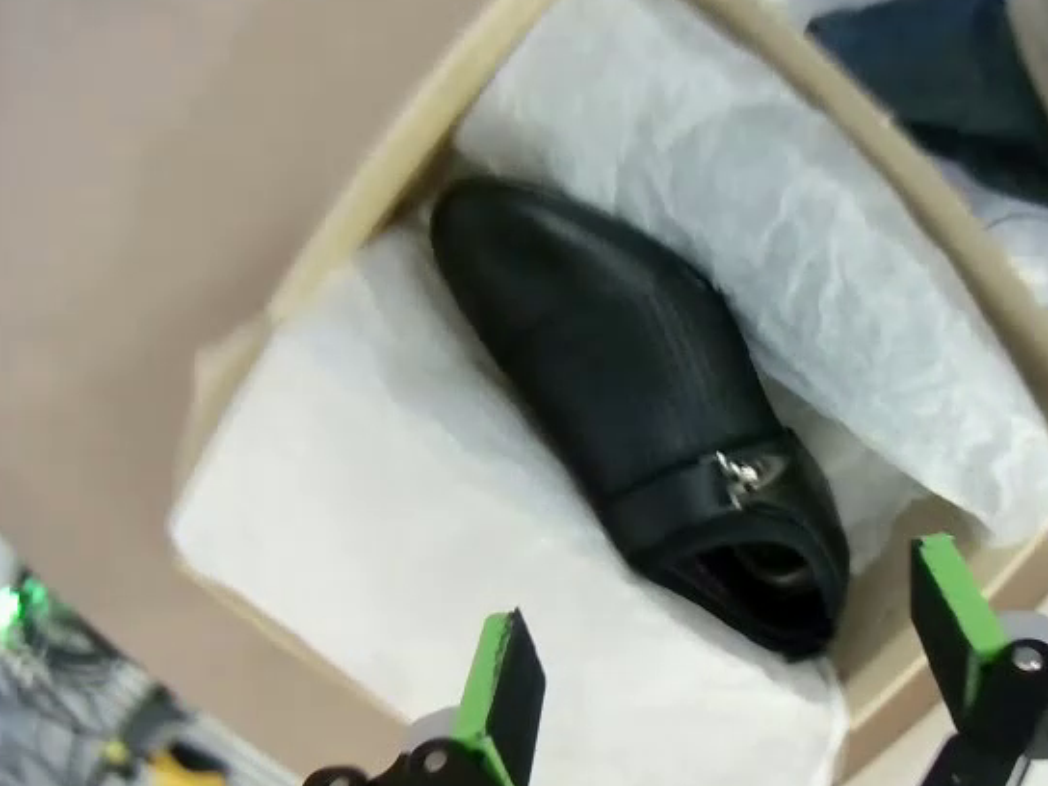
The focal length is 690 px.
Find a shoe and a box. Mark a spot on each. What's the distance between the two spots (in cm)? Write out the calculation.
Shoe: pixel (634, 432), depth ≈ 27.1 cm
Box: pixel (351, 228), depth ≈ 24.8 cm
Gap across the image ≈ 13.5 cm
Depth gap = 27.1 - 24.8 = 2.3 cm
Straight-line distance = sqrt(gap across the image^2 + depth gap^2) = sqrt(13.5^2 + 2.3^2) = 13.7 cm
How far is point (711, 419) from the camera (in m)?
0.268
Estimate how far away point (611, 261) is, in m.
0.259
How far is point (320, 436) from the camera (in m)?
0.267
